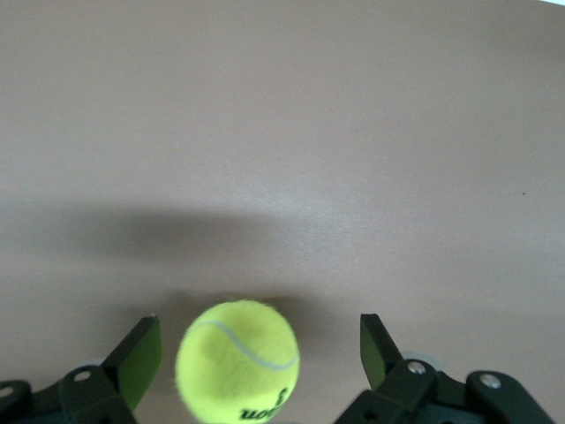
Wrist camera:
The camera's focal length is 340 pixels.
In the wrist camera image, what side-to-side and up-down translation aligns the tool tip with the yellow-green tennis ball?
left 0.012 m; down 0.011 m
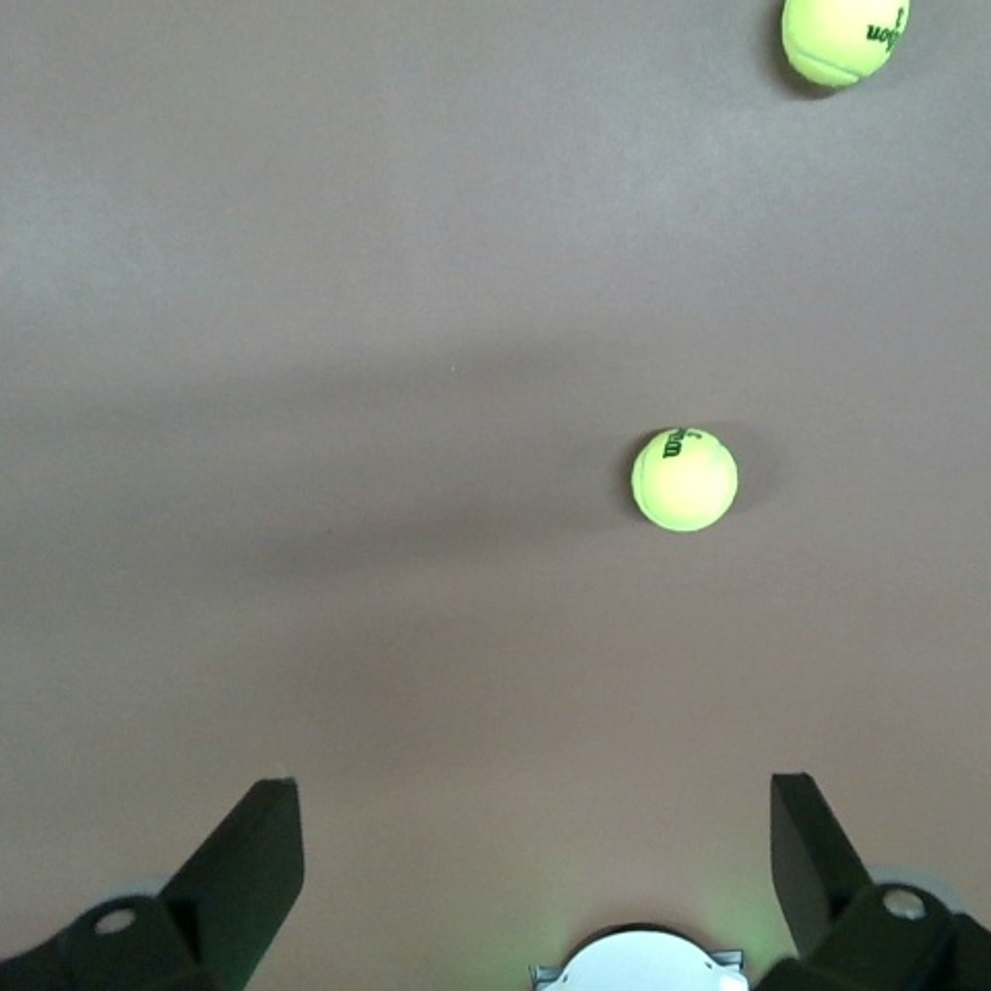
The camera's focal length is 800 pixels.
In the wrist camera image, what side-to-side and up-down translation aligns the tool tip with the yellow-green tennis ball at (682, 480)?
a) right 0.073 m; down 0.032 m
b) right 0.073 m; up 0.032 m
c) left 0.073 m; down 0.032 m
d) left 0.073 m; up 0.032 m
b
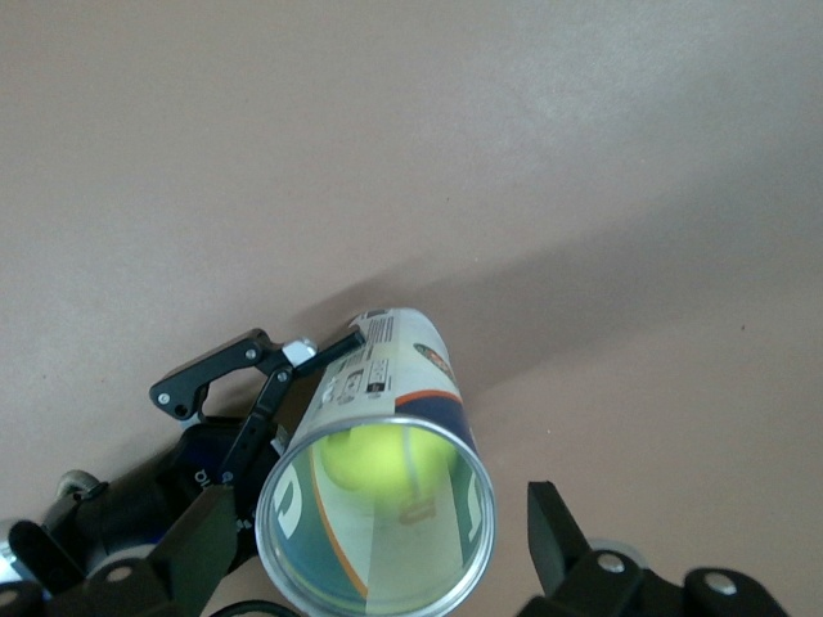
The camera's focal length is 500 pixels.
In the wrist camera image, what side-to-side and up-down translation aligns the tool tip with the tall tennis ball can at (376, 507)?
a) left 0.006 m; up 0.035 m
b) left 0.006 m; down 0.035 m
b
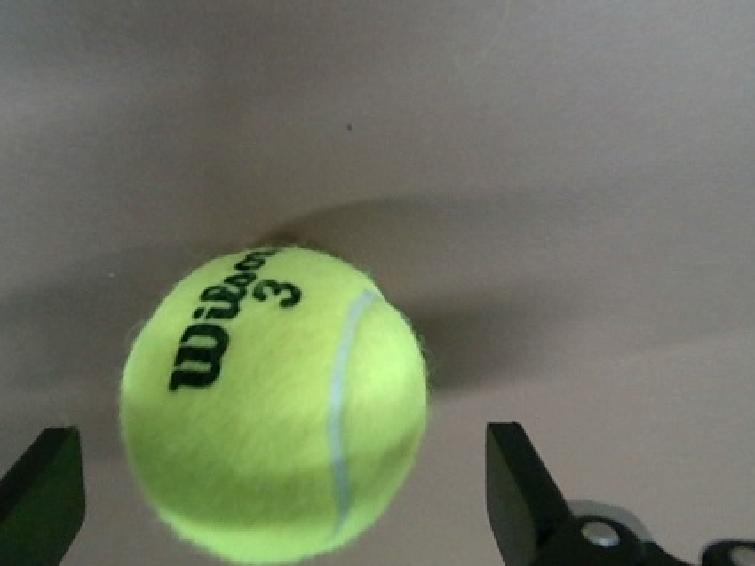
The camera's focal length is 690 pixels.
In the wrist camera image, what side-to-side and up-down translation aligns the tool tip with the yellow-green tennis ball?
a) left 0.001 m; down 0.026 m
b) left 0.001 m; up 0.026 m
b
